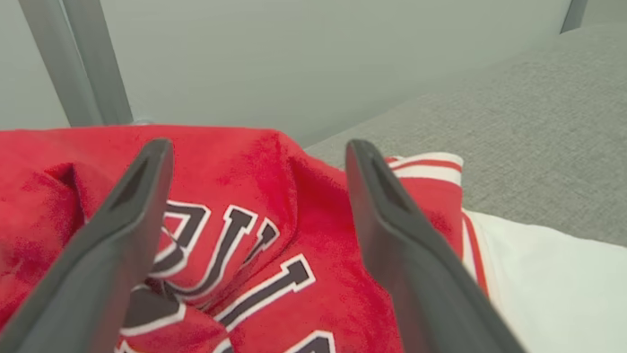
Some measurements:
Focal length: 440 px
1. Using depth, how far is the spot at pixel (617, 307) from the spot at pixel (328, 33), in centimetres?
48.2cm
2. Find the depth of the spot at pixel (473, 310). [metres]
0.070m
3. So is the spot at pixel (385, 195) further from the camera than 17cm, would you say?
nope
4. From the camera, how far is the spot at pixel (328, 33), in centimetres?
60.7cm
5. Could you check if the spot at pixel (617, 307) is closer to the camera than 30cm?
yep
